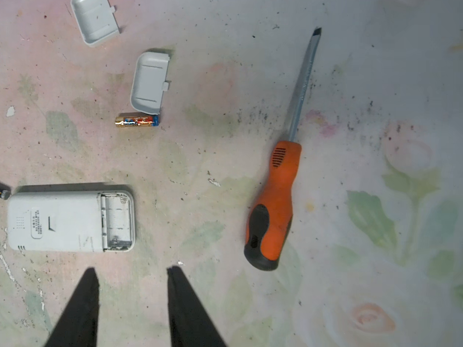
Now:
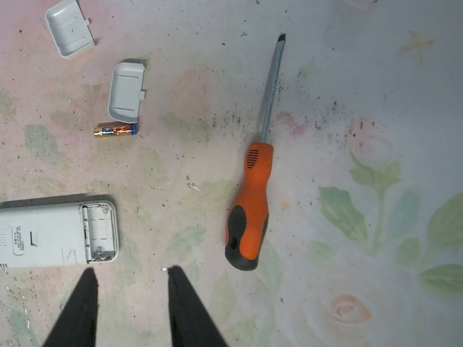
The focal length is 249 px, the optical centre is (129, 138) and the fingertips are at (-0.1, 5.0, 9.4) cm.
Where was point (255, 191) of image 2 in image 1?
[279, 190]
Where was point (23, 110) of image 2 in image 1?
[45, 96]
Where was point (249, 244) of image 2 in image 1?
[271, 244]
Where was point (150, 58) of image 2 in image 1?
[176, 49]
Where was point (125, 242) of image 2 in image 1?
[141, 233]
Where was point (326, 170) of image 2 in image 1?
[357, 173]
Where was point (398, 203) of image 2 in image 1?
[434, 213]
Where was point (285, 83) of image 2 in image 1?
[317, 80]
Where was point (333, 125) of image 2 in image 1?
[367, 126]
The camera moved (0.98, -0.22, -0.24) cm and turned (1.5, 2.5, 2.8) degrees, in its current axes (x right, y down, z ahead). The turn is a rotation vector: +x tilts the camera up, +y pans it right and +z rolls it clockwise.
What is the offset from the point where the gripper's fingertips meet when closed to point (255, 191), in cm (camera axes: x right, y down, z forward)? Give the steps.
Match in image 1: (279, 190)
Lens distortion: small
With the camera's turn undone = (279, 190) rotated by (-1.5, -2.5, -2.8) degrees = (268, 188)
Disparity in x = 268 - 255 = 13 px
Pixels from centre = 268 - 129 = 139 px
Depth = (focal length * move right - pixels from centre * move ahead) / disparity = (249 * 0.98 - 139 * (-0.24)) / 13 = (244.02 - (-33.36)) / 13 = 277.38 / 13 = 21.3 cm
Right of the camera ~ 10.7 cm
Down from the camera ~ 4.2 cm
Offset = (right, down, depth) - fingertips = (10.7, 4.2, 21.3) - (-0.1, 5.0, 9.4) = (10.8, -0.8, 11.9) cm
Between the fingers? no
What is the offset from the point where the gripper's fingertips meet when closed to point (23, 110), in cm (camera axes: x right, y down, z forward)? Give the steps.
Match in image 1: (45, 96)
Lens distortion: small
With the camera's turn undone = (45, 96) rotated by (-1.5, -2.5, -2.8) degrees = (31, 107)
Disparity in x = 31 - 23 = 8 px, too small to triangulate
Depth ~ 27.3 cm
Right of the camera ~ -11.7 cm
Down from the camera ~ -2.9 cm
Offset = (right, down, depth) - fingertips = (-11.7, -2.9, 27.3) - (-0.1, 5.0, 9.4) = (-11.6, -7.9, 17.9) cm
Between the fingers? no
